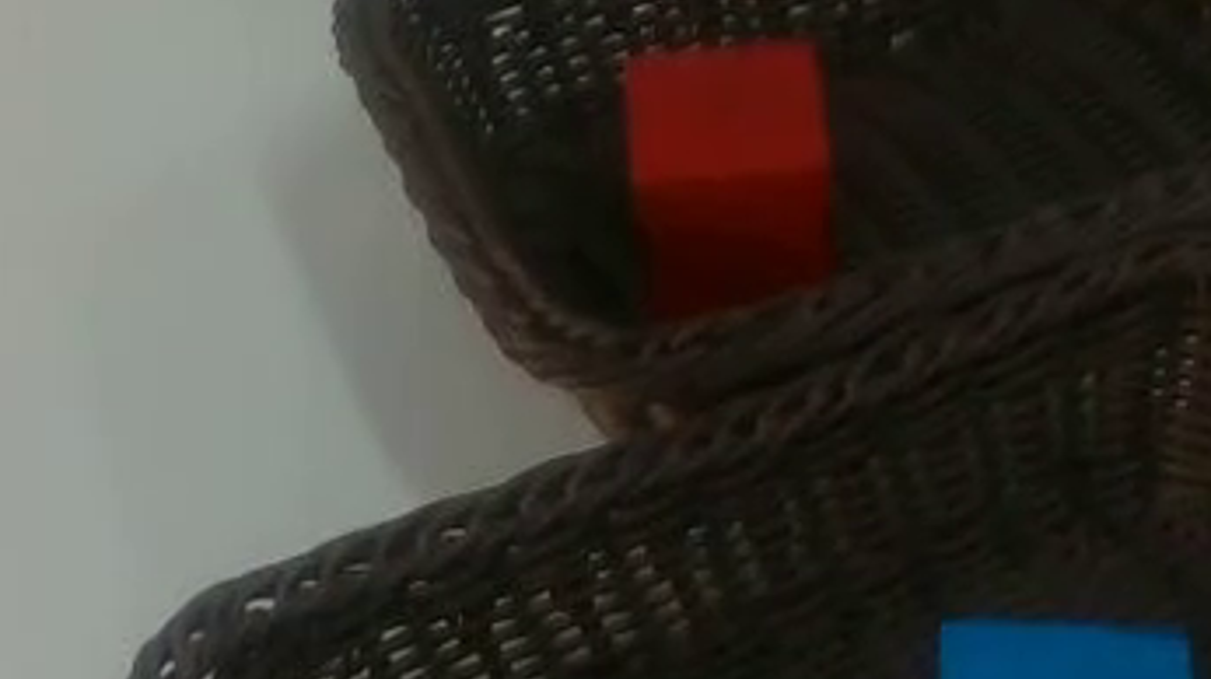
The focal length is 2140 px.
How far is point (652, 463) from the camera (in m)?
0.470
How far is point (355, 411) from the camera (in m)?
0.572
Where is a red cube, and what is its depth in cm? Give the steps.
Pixel: (726, 120)
Edge pixels: (634, 190), (828, 168)
Apparent size = √((828 − 634)² + (190 − 168)²) = 195 px
Physical size ≈ 4.8 cm
Distance = focal length × physical size ÷ apparent size = 2140 × 4.8 ÷ 195 = 52.7 cm
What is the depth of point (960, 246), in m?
0.501
